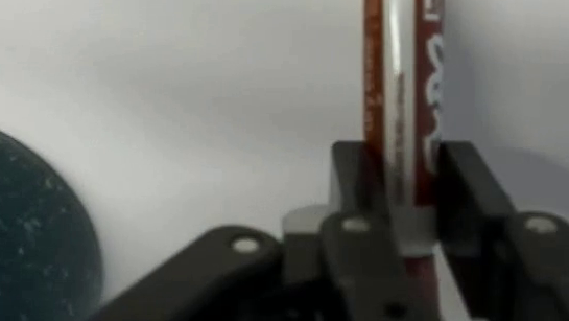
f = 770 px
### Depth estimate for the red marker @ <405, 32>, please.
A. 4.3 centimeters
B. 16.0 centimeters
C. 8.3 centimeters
B.

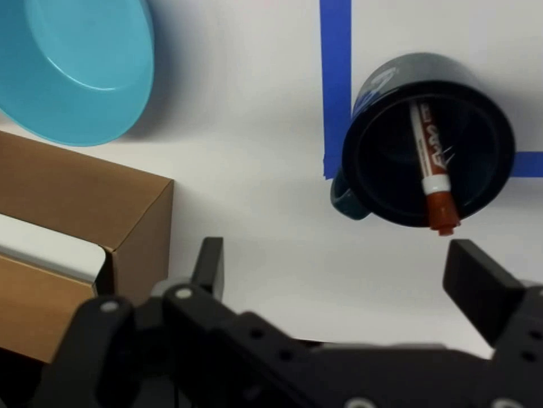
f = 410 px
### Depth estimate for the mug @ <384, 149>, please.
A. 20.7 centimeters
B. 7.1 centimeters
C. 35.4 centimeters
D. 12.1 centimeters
C.

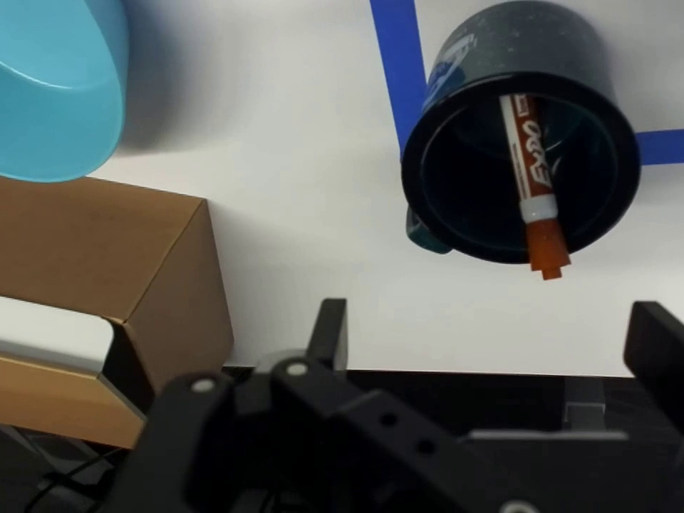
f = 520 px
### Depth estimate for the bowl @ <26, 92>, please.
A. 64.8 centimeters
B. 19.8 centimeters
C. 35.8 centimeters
C.

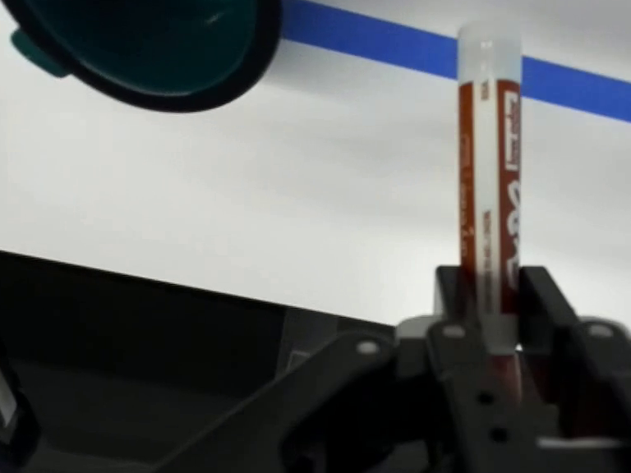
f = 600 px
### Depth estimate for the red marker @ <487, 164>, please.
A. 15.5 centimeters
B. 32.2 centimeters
A.

